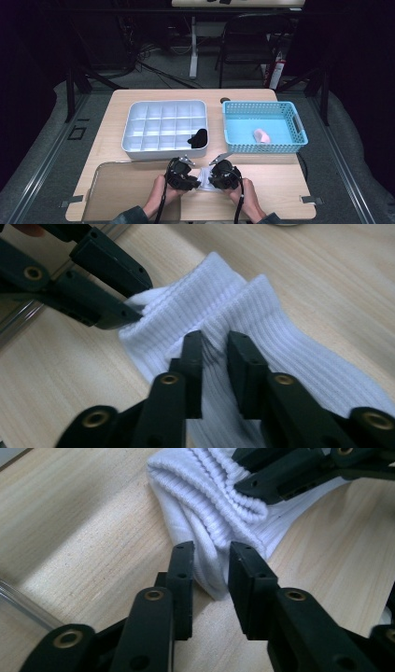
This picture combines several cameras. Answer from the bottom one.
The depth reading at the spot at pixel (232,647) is 0.12 meters.
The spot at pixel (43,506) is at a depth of 0.11 meters.
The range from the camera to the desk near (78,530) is 0.11 meters.
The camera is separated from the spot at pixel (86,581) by 0.10 meters.
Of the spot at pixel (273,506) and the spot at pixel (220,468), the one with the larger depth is the spot at pixel (273,506).
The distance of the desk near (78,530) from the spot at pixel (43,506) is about 0.02 meters.
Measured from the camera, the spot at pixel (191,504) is 0.10 meters away.
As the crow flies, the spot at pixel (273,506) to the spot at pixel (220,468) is 0.04 meters.
